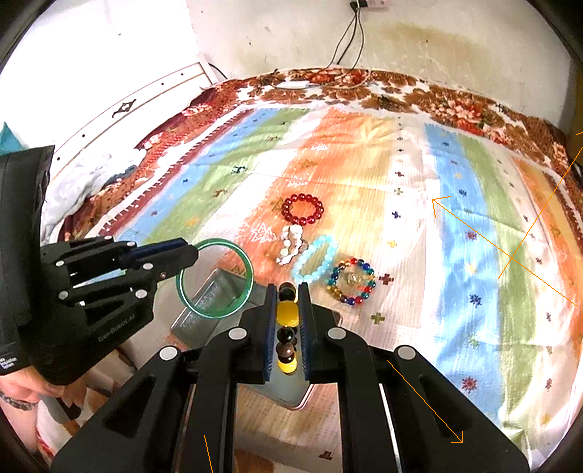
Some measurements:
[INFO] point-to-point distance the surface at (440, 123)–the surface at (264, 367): 80.4 cm
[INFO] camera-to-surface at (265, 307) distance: 9.8 cm
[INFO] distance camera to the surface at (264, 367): 6.7 cm
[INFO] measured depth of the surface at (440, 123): 53.9 cm
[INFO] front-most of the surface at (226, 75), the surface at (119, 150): the surface at (119, 150)
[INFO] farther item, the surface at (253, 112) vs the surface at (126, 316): the surface at (253, 112)
